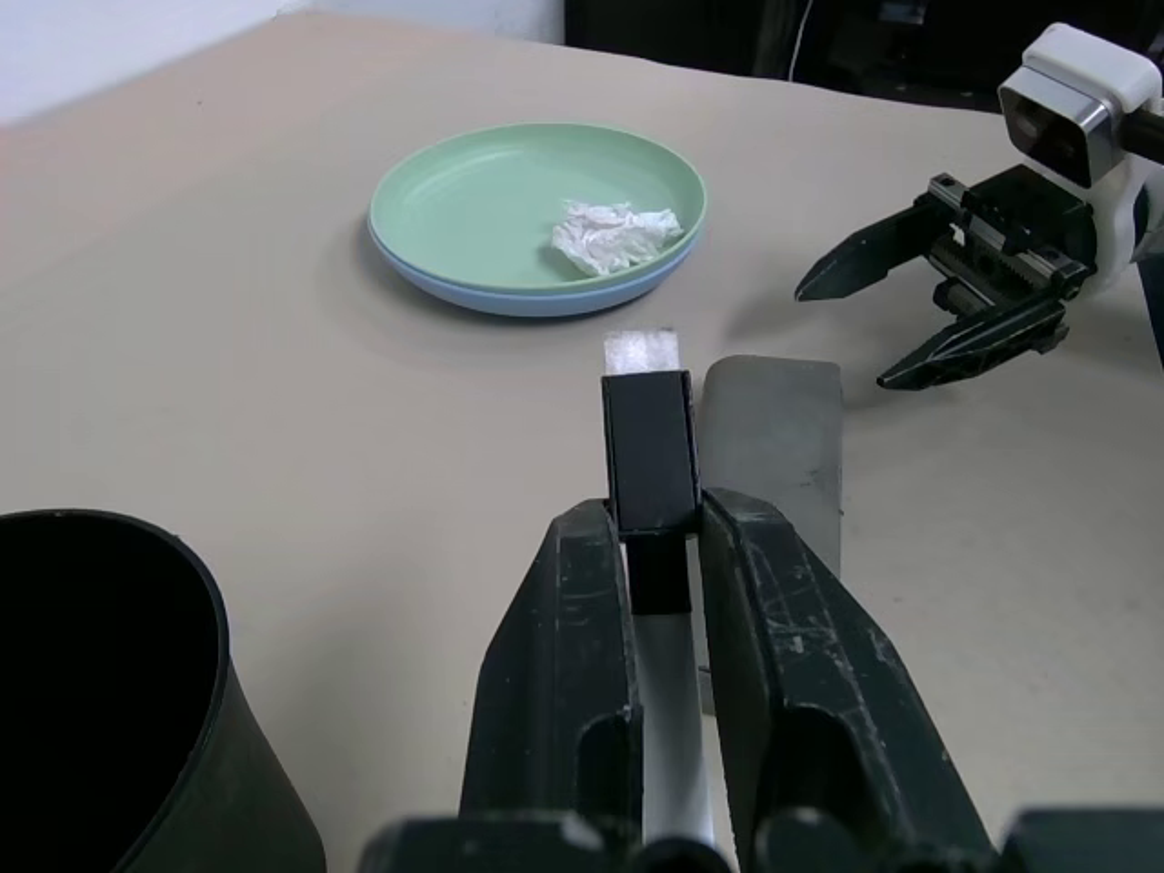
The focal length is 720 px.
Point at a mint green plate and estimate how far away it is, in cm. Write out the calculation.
Location: (466, 210)
Endpoints: (370, 209), (704, 209)
Span in pixels = 704 - 370 = 334 px
Physical span ~ 18.6 cm
Distance from the camera = focal length * physical span / span in pixels = 720 * 18.6 / 334 = 40.1 cm
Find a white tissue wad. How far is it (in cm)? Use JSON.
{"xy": [604, 240], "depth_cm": 38.3}
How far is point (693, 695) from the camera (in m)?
0.097
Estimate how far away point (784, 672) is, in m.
0.062
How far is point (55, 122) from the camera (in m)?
0.543
